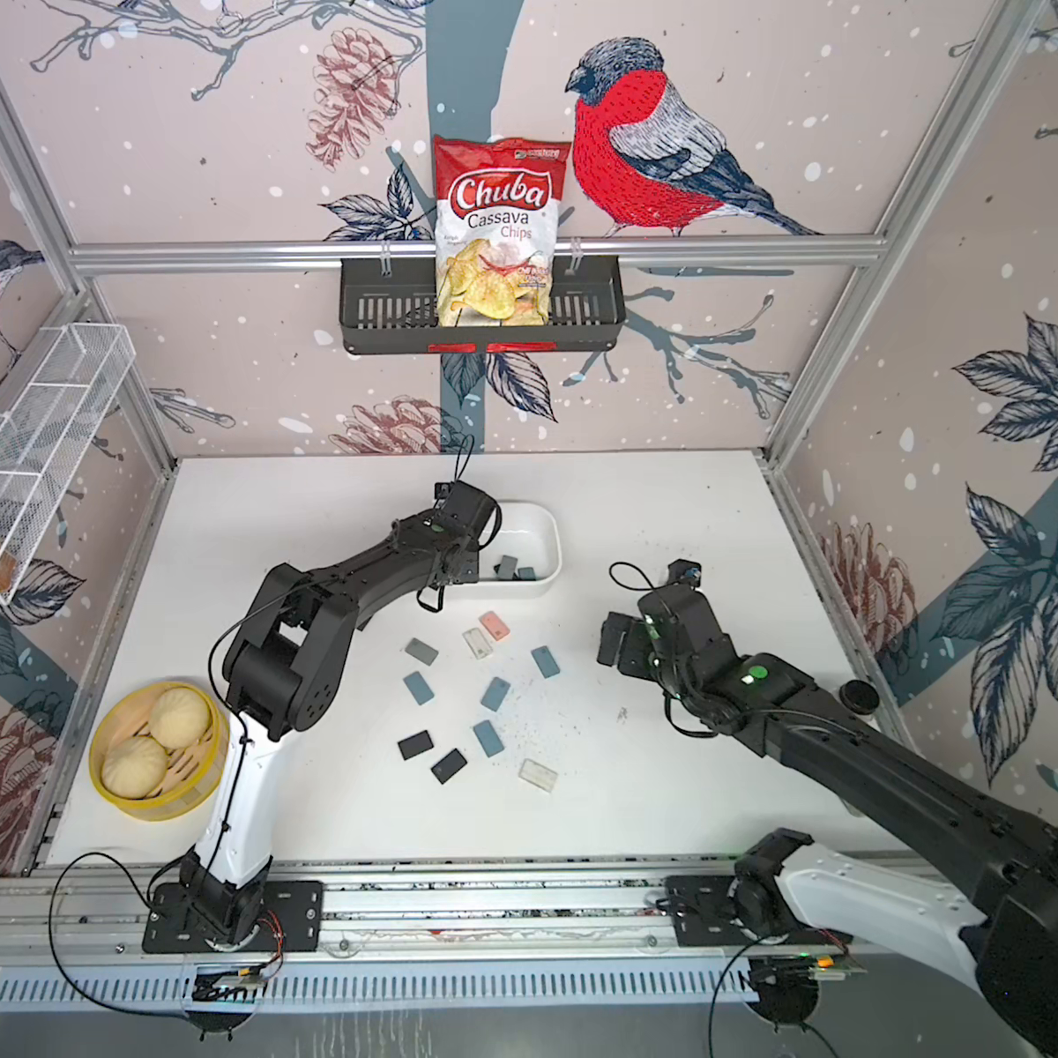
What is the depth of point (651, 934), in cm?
73.3
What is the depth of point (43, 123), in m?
0.820
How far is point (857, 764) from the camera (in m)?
0.500
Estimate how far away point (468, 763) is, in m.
0.857
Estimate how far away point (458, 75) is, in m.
0.813
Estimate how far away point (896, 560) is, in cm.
96.4
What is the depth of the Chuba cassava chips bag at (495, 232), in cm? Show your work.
Actual size ≈ 16.4 cm
Endpoints: (435, 232), (555, 232)
Size in pixels = 555 - 435 = 120 px
Focal length ≈ 640 px
Depth = focal length * actual size / size in pixels = 640 * 16.4 / 120 = 87.5 cm
